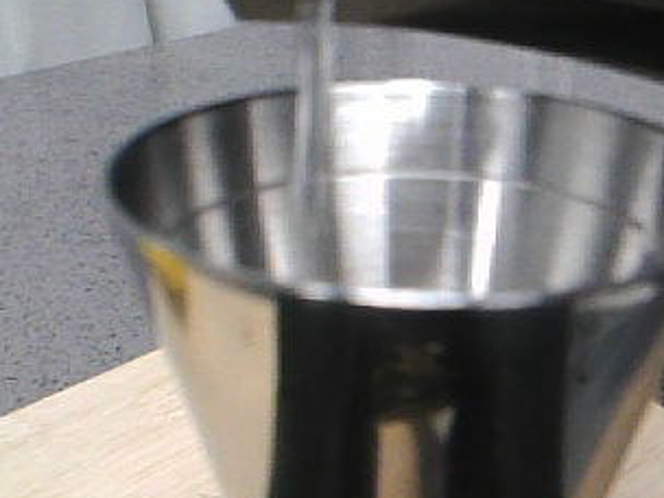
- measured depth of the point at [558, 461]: 7.0 centimeters
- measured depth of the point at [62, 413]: 32.0 centimeters
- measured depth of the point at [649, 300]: 6.3 centimeters
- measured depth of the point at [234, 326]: 6.7 centimeters
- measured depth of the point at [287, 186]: 10.4 centimeters
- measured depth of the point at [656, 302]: 6.4 centimeters
